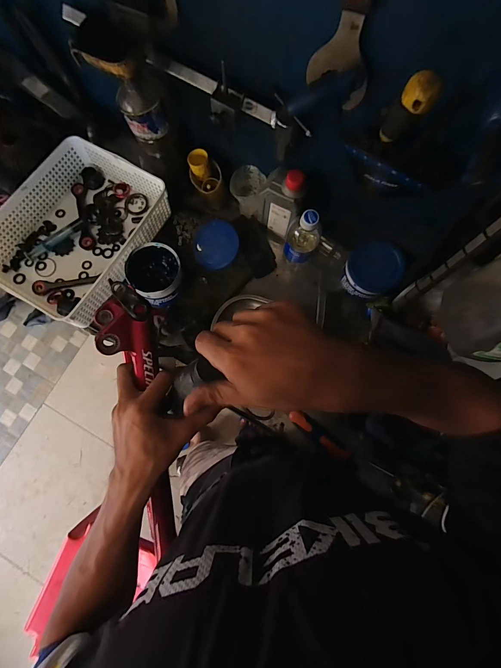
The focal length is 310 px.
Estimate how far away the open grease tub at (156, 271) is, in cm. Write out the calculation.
Edge pixels: (153, 242), (153, 307)
Real size across the line of sight ≈ 12.9 cm
Apparent size = 307 − 242 = 65 px
Depth = focal length × real size ÷ apparent size = 310 × 12.9 ÷ 65 = 61.5 cm
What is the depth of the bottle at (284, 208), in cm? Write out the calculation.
Edge pixels: (298, 169), (280, 239)
Real size across the line of sight ≈ 13.8 cm
Apparent size = √((298 − 280)² + (239 − 169)²) = 72 px
Depth = focal length × real size ÷ apparent size = 310 × 13.8 ÷ 72 = 59.4 cm
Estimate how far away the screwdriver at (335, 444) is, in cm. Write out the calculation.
Edge pixels: (291, 412), (390, 477)
Real size across the line of sight ≈ 22.5 cm
Apparent size = √((390 − 291)² + (477 − 412)²) = 118 px
Depth = focal length × real size ÷ apparent size = 310 × 22.5 ÷ 118 = 59.1 cm
